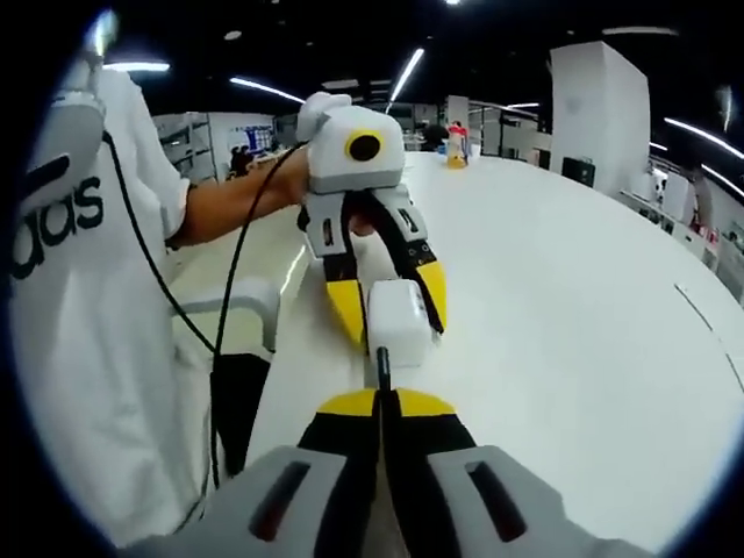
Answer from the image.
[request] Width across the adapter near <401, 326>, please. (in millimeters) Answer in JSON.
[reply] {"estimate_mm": 35}
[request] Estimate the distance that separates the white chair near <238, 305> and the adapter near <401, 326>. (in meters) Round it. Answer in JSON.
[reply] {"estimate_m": 0.33}
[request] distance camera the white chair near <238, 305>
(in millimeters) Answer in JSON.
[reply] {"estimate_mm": 352}
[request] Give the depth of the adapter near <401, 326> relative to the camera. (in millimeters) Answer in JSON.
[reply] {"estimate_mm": 136}
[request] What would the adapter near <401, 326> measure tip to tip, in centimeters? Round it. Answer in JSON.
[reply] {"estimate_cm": 6}
